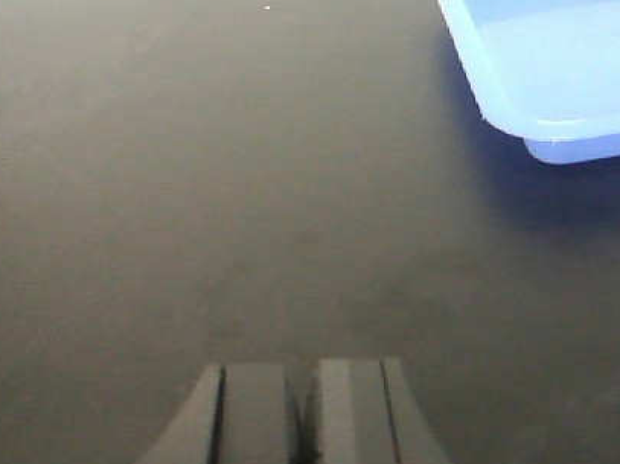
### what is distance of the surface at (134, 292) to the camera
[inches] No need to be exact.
14in.

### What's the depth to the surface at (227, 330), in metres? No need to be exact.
0.31m.

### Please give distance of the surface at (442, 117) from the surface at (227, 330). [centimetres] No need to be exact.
18cm.

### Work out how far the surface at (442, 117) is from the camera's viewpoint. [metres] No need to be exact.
0.41m.

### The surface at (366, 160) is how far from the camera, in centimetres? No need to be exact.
39cm.

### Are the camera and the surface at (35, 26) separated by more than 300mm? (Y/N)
Y.

